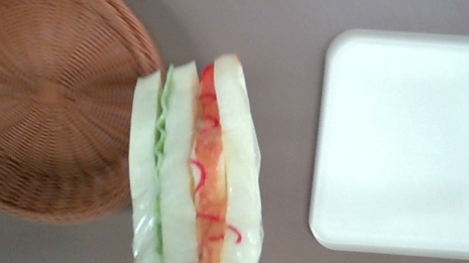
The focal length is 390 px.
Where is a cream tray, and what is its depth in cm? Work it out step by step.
Position in the image: (450, 147)
Edge pixels: (439, 256), (452, 36)
Size in the image = √((452 - 439)² + (256 - 36)²) = 220 px
True size ≈ 27.8 cm
Depth = focal length × true size / size in the image = 390 × 27.8 / 220 = 49.3 cm
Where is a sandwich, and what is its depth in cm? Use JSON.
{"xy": [195, 198], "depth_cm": 13.5}
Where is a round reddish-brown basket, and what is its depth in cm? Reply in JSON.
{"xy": [26, 87], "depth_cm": 45.6}
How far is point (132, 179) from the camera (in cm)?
14.5
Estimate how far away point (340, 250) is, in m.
0.510
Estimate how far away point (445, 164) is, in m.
0.473
